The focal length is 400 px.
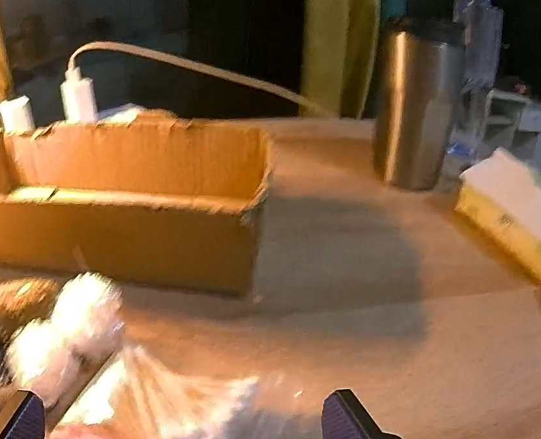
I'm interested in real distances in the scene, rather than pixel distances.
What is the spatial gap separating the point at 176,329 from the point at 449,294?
191 millimetres

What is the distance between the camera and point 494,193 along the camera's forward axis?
0.309 m

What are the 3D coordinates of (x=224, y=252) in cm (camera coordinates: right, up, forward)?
(-2.6, -1.9, 22.3)

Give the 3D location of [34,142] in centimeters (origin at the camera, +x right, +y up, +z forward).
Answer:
(-21.4, 8.0, 32.0)

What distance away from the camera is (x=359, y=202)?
360 mm

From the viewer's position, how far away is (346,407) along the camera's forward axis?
10.3 cm

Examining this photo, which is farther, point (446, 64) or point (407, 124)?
point (407, 124)

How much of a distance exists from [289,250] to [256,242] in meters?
0.069

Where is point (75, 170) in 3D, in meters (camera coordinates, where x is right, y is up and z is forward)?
(-0.176, 0.050, 0.333)

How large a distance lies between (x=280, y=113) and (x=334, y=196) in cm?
70.5

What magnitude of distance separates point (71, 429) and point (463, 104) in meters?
0.519

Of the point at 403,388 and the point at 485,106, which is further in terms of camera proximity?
the point at 485,106

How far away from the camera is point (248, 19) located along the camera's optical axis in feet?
2.900

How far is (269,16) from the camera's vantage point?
0.890 m

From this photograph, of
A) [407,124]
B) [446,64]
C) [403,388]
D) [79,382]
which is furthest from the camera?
[407,124]

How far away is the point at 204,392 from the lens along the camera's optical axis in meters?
0.159

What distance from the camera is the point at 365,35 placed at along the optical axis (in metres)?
0.903

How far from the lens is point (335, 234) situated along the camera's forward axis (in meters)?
0.314

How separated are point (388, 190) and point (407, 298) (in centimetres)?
15.2

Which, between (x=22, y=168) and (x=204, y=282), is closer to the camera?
(x=204, y=282)

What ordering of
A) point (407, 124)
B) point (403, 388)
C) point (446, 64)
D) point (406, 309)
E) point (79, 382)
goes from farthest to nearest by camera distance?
1. point (407, 124)
2. point (446, 64)
3. point (406, 309)
4. point (403, 388)
5. point (79, 382)

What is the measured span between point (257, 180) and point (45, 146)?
19.7cm

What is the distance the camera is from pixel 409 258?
0.973 ft
